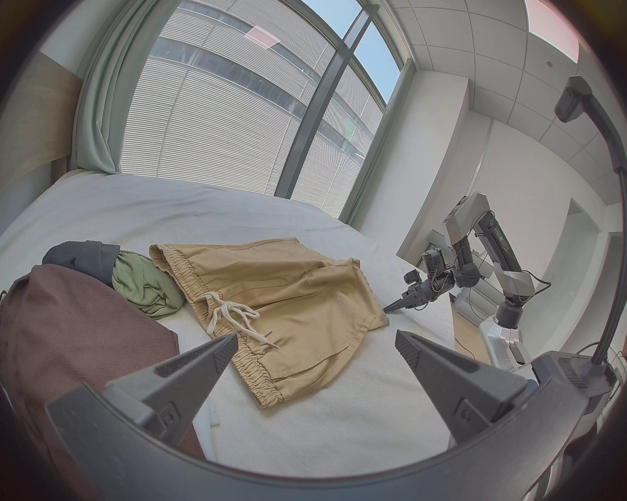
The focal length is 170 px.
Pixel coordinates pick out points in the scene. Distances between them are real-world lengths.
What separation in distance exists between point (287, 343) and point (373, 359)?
0.547 ft

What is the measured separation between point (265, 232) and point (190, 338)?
0.458 meters

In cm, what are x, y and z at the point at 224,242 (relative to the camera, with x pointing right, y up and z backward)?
(-23.9, 2.4, -42.5)

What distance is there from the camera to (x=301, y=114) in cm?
126.6

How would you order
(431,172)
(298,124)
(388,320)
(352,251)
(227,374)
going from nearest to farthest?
(227,374) → (388,320) → (352,251) → (298,124) → (431,172)

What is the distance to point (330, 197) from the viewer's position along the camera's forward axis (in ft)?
6.517

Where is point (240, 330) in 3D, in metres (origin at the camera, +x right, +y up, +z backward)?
(-0.100, -0.110, -0.209)

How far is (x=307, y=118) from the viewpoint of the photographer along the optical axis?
4.184ft

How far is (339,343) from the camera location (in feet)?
0.888

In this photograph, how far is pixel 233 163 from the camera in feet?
3.648

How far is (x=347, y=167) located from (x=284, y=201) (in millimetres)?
1067

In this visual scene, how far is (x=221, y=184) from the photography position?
1.137 metres

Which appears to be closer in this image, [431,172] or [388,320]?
[388,320]

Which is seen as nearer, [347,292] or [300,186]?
[347,292]

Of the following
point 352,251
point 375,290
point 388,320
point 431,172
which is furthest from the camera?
point 431,172

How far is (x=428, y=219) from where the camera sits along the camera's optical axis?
87.99 inches

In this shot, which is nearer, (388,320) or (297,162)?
(388,320)

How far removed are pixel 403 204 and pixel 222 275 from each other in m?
2.183

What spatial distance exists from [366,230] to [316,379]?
7.147 feet

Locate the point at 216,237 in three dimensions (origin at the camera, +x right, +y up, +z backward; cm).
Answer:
(-26.8, 3.7, -42.7)

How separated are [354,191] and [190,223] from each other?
200.1 cm

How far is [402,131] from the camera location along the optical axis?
1.743 meters

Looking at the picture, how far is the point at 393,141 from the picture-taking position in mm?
1833
